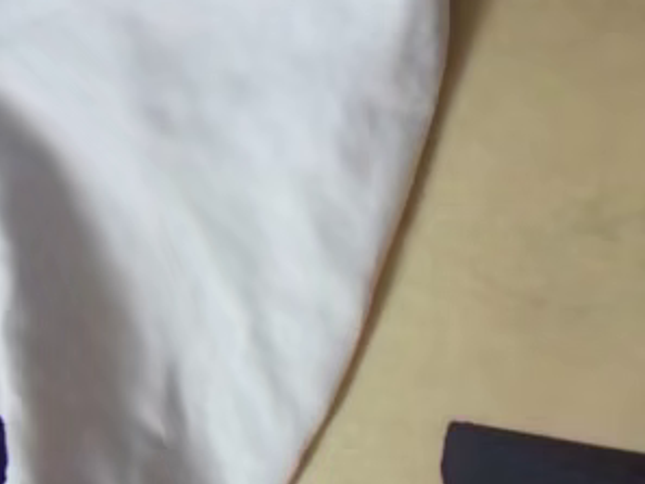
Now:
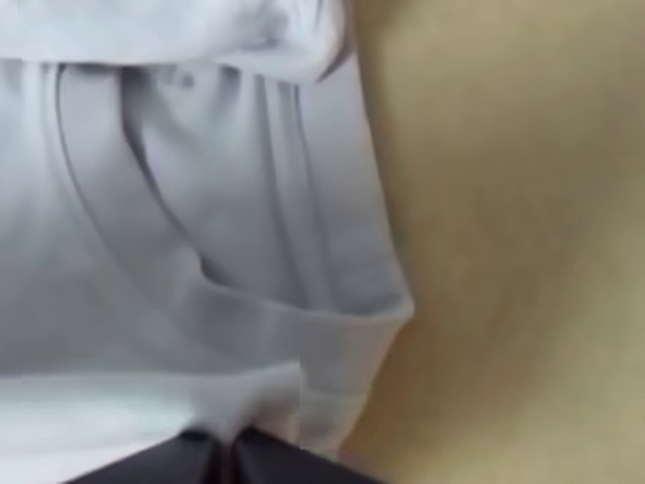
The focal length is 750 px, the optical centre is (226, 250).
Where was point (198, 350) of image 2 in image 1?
out of view
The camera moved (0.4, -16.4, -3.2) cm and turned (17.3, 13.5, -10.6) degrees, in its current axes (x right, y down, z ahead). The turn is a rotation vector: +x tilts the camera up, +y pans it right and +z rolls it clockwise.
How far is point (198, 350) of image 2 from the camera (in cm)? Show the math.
Same point in image 1: out of view, so can't triangulate
Depth ~ 19.3 cm
